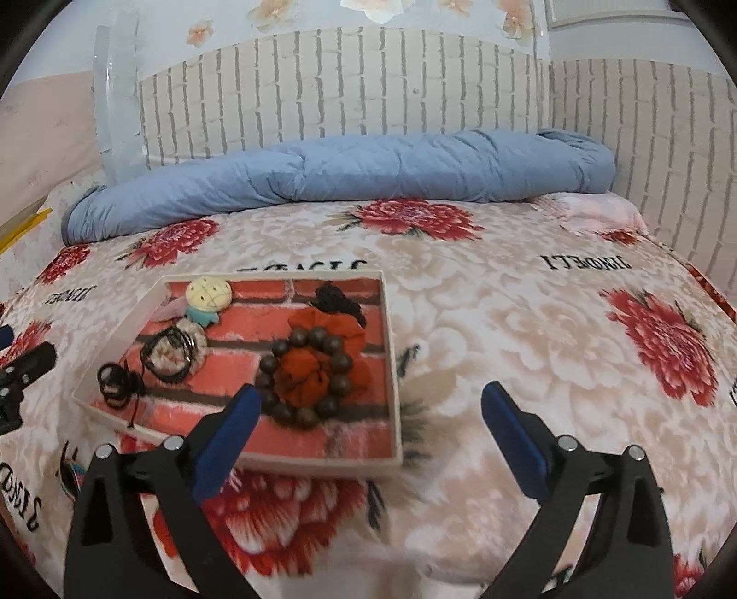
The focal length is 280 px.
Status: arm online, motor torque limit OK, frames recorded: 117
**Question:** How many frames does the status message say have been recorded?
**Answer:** 117 frames

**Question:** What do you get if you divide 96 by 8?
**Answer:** 12

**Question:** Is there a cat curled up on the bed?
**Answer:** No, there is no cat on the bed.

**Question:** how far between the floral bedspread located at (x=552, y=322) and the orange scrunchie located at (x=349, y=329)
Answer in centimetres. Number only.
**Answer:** 24.8

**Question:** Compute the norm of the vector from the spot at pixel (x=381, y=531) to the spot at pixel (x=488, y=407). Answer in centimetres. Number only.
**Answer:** 12.5

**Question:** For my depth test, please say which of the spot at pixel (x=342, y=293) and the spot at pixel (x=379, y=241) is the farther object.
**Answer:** spot at pixel (x=379, y=241)

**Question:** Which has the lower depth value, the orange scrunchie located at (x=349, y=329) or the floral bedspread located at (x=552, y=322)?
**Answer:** orange scrunchie

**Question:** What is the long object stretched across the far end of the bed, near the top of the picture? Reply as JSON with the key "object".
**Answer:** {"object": "long roll of light blue fabric"}

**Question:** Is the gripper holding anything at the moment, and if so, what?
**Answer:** The gripper isn't holding anything; its two fingers are open.

